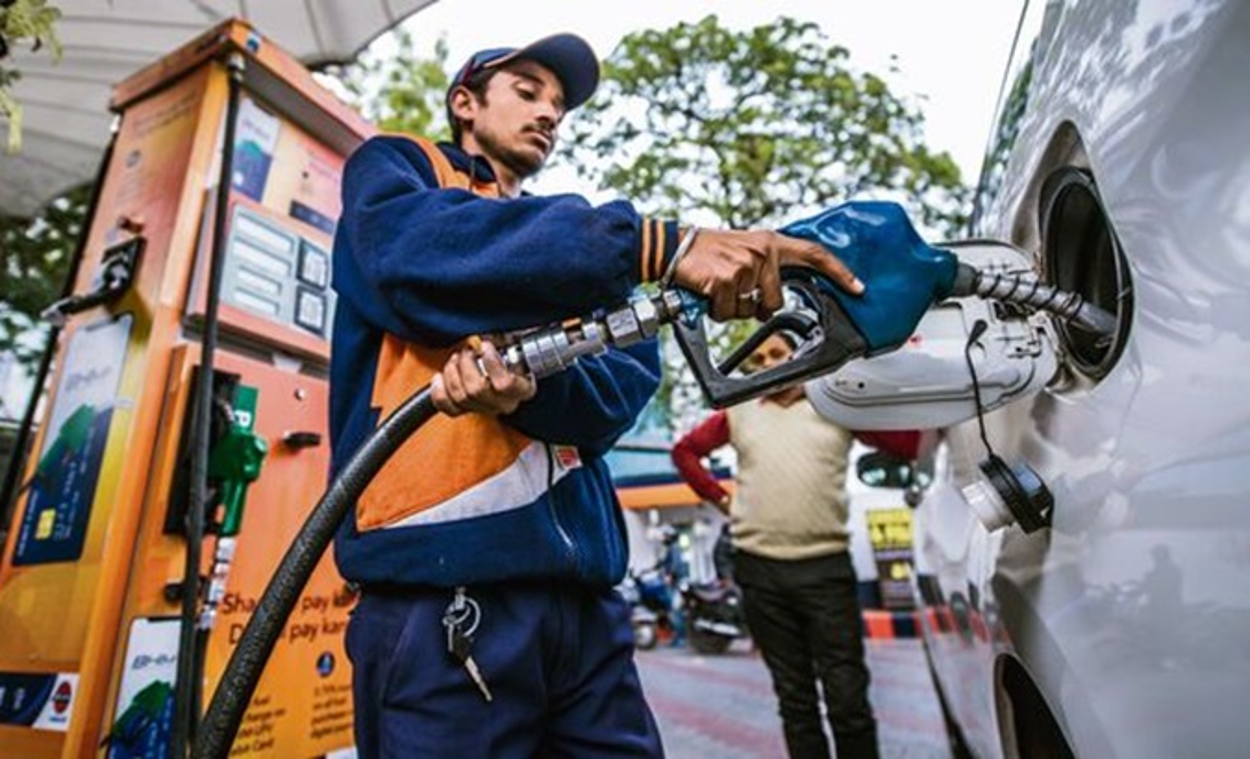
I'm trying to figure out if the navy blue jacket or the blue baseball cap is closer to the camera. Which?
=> navy blue jacket
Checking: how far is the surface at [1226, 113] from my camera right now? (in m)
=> 0.82
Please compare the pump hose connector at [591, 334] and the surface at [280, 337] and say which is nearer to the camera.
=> pump hose connector at [591, 334]
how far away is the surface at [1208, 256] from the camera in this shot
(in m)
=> 0.83
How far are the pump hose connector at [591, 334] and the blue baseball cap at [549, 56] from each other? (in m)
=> 0.66
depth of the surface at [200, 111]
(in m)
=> 2.26
